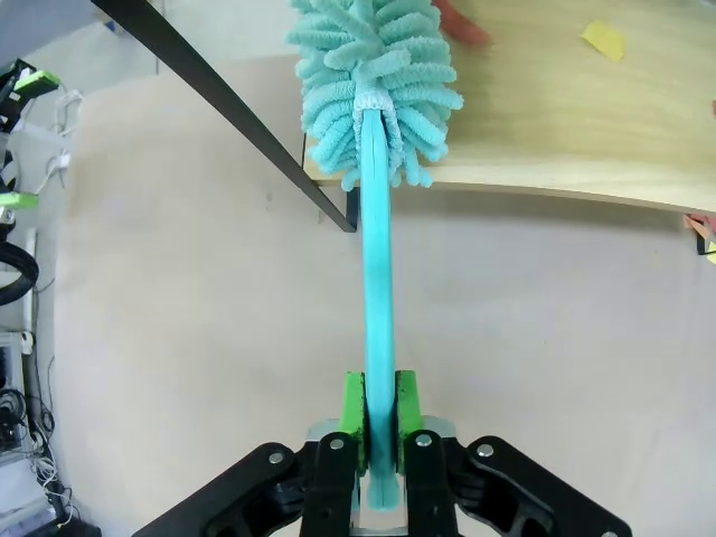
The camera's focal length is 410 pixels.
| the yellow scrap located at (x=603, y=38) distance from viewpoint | 8 in |
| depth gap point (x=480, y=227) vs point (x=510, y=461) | 11 in |
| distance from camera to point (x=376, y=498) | 5 in |
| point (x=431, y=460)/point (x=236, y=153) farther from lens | point (x=236, y=153) |
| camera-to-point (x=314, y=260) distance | 15 in |
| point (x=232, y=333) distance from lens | 16 in |
